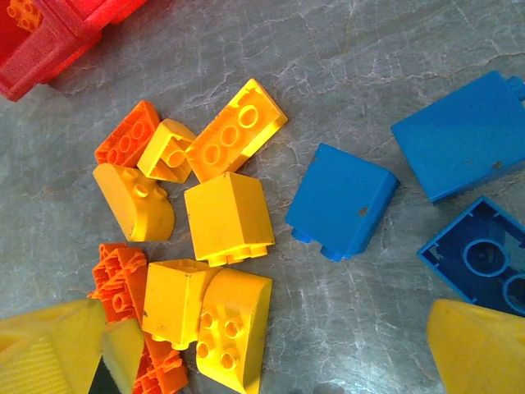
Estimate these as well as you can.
Is it false that the yellow brick near <177, 282> sits right of the photo's centre?
Answer: Yes.
From the camera's view, to catch the blue brick near <345, 192> before it topples sideways into the yellow brick near <177, 282>, put the support on its left or right side?
Answer: Left.
Which way should the wrist shift in the image, left or right, to go from hovering above the yellow cube near <228, 217> to hovering above the blue brick near <345, 192>?
Answer: Right.
Suppose the image is mirrored top-to-bottom; is the blue brick near <345, 192> then positioned lower in it than the yellow brick near <177, 282>?
Answer: Yes.
